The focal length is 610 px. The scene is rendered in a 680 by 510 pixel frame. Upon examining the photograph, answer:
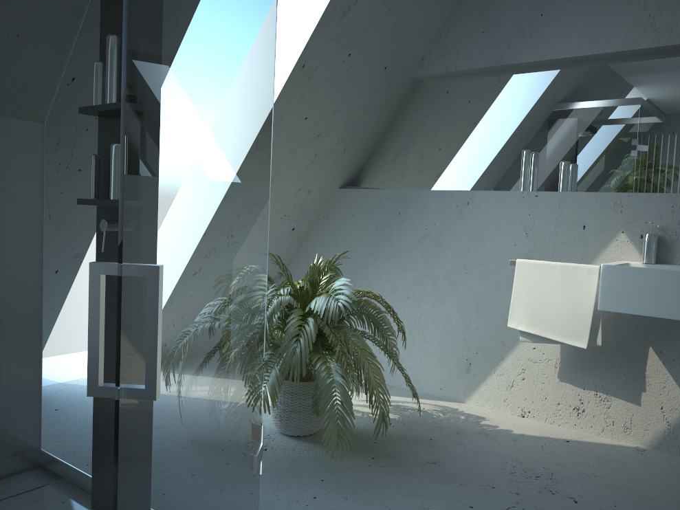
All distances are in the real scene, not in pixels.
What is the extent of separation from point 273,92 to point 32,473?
6.01ft

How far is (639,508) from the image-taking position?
7.62 feet

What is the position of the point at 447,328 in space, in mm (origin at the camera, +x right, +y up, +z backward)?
(630, -434, -3587)

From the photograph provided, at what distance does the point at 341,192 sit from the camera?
4034 mm

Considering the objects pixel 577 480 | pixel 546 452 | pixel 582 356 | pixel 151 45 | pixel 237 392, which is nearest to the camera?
pixel 151 45

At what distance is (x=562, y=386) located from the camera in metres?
3.19

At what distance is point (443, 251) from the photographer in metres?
3.59

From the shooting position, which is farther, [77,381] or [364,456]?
[364,456]

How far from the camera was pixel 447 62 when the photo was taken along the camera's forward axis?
3539 millimetres

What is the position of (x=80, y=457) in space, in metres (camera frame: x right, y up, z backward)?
(-0.97, -0.76, -2.27)

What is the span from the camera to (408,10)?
10.8 feet

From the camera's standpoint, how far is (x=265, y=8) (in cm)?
144

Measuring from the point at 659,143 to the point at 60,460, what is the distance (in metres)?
3.04

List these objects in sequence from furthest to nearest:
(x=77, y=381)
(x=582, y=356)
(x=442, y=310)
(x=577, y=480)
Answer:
(x=442, y=310)
(x=582, y=356)
(x=577, y=480)
(x=77, y=381)

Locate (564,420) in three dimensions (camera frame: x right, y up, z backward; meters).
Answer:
(1.17, -0.87, -3.19)

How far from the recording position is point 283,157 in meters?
3.45

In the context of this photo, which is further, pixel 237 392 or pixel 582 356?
pixel 582 356

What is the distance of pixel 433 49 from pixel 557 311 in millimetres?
1682

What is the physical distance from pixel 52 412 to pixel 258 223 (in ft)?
4.85

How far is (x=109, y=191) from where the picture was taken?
2.00 metres

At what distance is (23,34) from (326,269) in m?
1.52

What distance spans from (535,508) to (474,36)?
8.08ft

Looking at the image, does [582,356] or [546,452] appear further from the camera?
[582,356]
